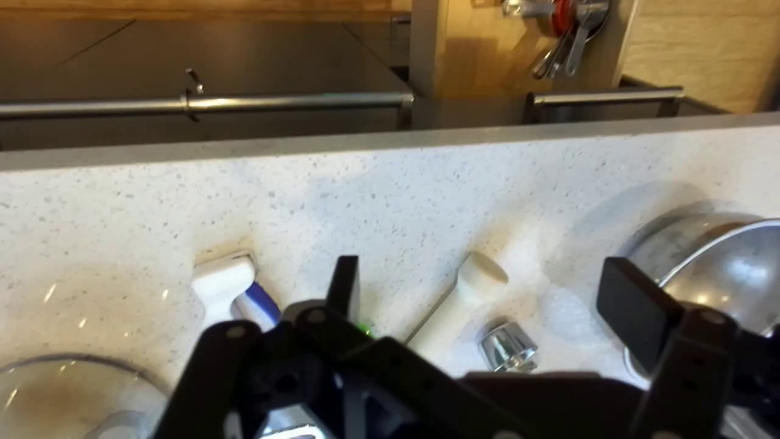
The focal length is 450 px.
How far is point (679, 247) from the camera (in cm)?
37.5
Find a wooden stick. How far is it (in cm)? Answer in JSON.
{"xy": [454, 308], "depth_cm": 38.4}
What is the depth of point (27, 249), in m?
0.298
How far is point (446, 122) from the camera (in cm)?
42.0
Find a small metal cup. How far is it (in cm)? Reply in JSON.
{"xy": [509, 347], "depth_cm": 41.7}
